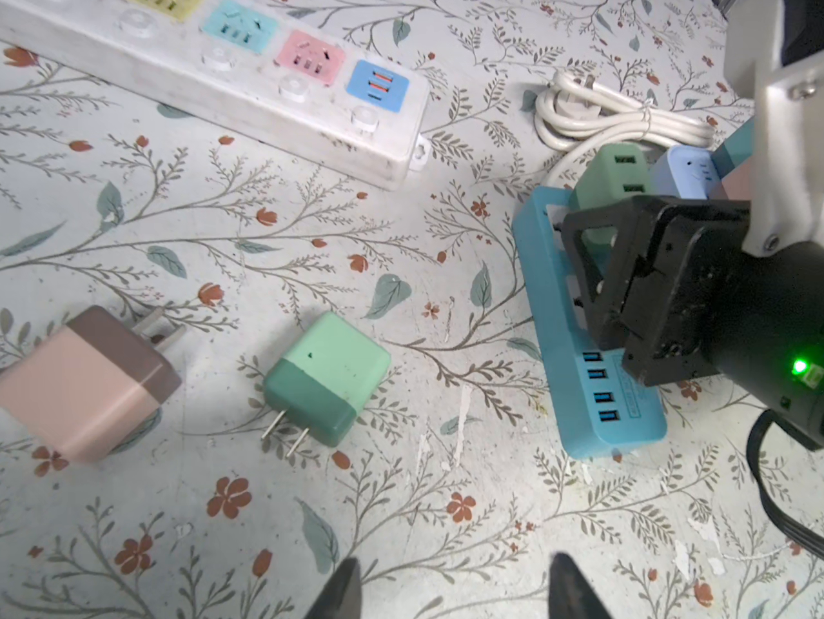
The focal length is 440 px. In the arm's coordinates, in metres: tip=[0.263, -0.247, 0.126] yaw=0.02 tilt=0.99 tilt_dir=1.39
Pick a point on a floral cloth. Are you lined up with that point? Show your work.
Floral cloth: pixel (43, 585)
Going straight down, the gripper lands at: (372, 585)
Offset right in the image ≈ -0.120 m
Offset up in the image ≈ 0.000 m
Image right, in the arm's axes = (cos(yaw), sin(yaw)) = (cos(0.02), sin(0.02)) = (1.000, 0.020)
Image up, in the arm's axes = (-sin(yaw), cos(yaw)) = (-0.020, 1.000)
Move = offset right × image right + offset up × image up = -0.120 × (1.000, 0.020) + 0.000 × (-0.020, 1.000) = (-0.120, -0.002) m
Target = tip + move = (0.263, -0.247) + (-0.120, -0.002) = (0.143, -0.249) m
Distance to move = √((-0.120)² + (-0.002)²) = 0.120 m
Lined up (within 0.02 m)? 0.120 ≥ 0.02, so no
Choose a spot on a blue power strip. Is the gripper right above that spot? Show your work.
Blue power strip: pixel (610, 414)
Going straight down, the gripper lands at: (372, 585)
Offset right in the image ≈ 0.115 m
Offset up in the image ≈ 0.074 m
Image right, in the arm's axes = (cos(yaw), sin(yaw)) = (cos(0.02), sin(0.02)) = (1.000, 0.020)
Image up, in the arm's axes = (-sin(yaw), cos(yaw)) = (-0.020, 1.000)
Move = offset right × image right + offset up × image up = 0.115 × (1.000, 0.020) + 0.074 × (-0.020, 1.000) = (0.114, 0.076) m
Target = tip + move = (0.263, -0.247) + (0.114, 0.076) = (0.377, -0.171) m
Distance to move = √(0.114² + 0.076²) = 0.137 m
Lined up (within 0.02 m)? 0.137 ≥ 0.02, so no
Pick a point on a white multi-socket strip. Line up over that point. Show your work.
White multi-socket strip: pixel (164, 31)
Going straight down, the gripper lands at: (372, 585)
Offset right in the image ≈ -0.141 m
Offset up in the image ≈ 0.249 m
Image right, in the arm's axes = (cos(yaw), sin(yaw)) = (cos(0.02), sin(0.02)) = (1.000, 0.020)
Image up, in the arm's axes = (-sin(yaw), cos(yaw)) = (-0.020, 1.000)
Move = offset right × image right + offset up × image up = -0.141 × (1.000, 0.020) + 0.249 × (-0.020, 1.000) = (-0.146, 0.246) m
Target = tip + move = (0.263, -0.247) + (-0.146, 0.246) = (0.117, -0.001) m
Distance to move = √((-0.146)² + 0.246²) = 0.286 m
Lined up before the move (within 0.02 m)? 0.286 ≥ 0.02, so no
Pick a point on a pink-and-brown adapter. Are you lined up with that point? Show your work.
Pink-and-brown adapter: pixel (95, 378)
Going straight down, the gripper lands at: (372, 585)
Offset right in the image ≈ -0.116 m
Offset up in the image ≈ 0.064 m
Image right, in the arm's axes = (cos(yaw), sin(yaw)) = (cos(0.02), sin(0.02)) = (1.000, 0.020)
Image up, in the arm's axes = (-sin(yaw), cos(yaw)) = (-0.020, 1.000)
Move = offset right × image right + offset up × image up = -0.116 × (1.000, 0.020) + 0.064 × (-0.020, 1.000) = (-0.117, 0.062) m
Target = tip + move = (0.263, -0.247) + (-0.117, 0.062) = (0.146, -0.185) m
Distance to move = √((-0.117)² + 0.062²) = 0.132 m
Lined up (within 0.02 m)? 0.132 ≥ 0.02, so no
